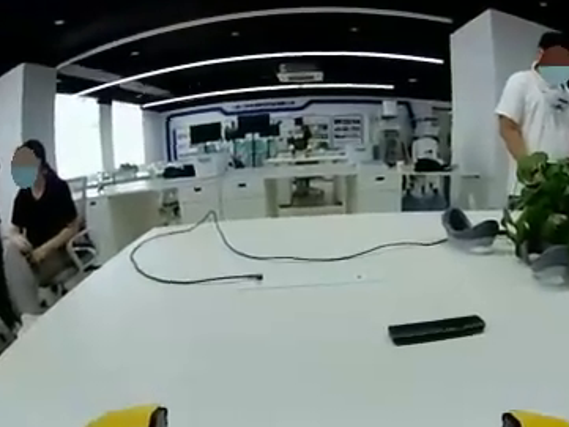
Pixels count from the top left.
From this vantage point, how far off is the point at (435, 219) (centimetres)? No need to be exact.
105 cm

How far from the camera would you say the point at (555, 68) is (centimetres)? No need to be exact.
110 cm

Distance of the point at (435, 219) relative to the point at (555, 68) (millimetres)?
1079 mm

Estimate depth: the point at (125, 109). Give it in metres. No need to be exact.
4.88 m

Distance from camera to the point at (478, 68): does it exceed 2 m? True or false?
true

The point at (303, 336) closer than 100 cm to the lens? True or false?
true

